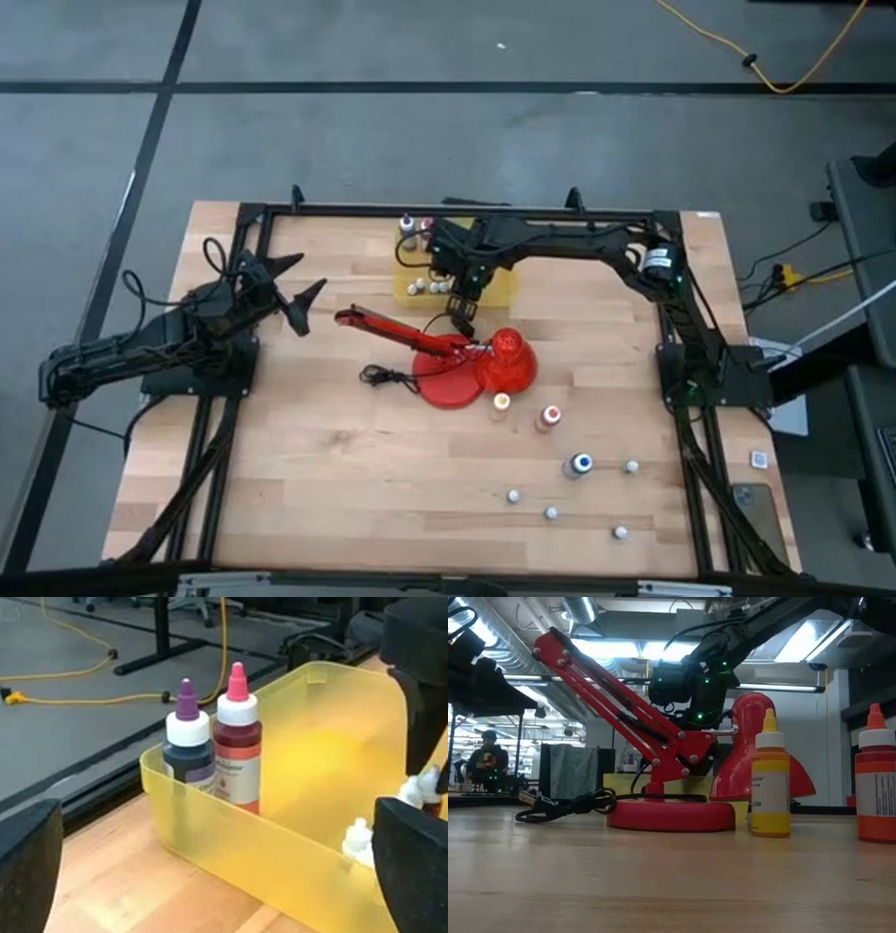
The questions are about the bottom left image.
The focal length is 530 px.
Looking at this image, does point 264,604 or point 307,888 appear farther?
point 264,604

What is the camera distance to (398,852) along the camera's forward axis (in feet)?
0.326

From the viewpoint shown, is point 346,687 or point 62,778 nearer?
point 346,687

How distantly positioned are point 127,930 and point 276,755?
0.232 metres

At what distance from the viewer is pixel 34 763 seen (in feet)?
7.158

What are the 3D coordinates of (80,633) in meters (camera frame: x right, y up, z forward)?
(-1.057, 0.966, 3.727)

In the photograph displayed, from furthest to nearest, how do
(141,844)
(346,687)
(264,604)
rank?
(264,604) > (346,687) > (141,844)

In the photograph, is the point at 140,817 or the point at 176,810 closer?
the point at 176,810

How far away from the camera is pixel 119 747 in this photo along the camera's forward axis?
90.33 inches

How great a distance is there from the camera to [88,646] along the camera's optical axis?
3.465 metres

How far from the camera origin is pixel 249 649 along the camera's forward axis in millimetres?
3314

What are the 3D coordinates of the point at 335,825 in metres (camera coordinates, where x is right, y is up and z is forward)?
(0.081, -0.044, 0.404)

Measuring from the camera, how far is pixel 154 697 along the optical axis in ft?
9.123

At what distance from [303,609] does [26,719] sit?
2030mm

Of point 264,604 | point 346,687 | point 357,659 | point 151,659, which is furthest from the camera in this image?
point 264,604

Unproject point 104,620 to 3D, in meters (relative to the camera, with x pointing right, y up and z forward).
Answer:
(-0.946, 1.143, 4.024)

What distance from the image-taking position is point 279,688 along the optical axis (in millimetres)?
470

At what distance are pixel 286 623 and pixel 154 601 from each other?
1053 millimetres

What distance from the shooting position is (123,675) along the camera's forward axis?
3043mm

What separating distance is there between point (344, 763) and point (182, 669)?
2.761 metres

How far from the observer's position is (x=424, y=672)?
0.305 meters

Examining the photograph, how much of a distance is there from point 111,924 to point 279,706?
247 mm

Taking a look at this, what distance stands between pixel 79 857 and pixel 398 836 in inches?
11.98
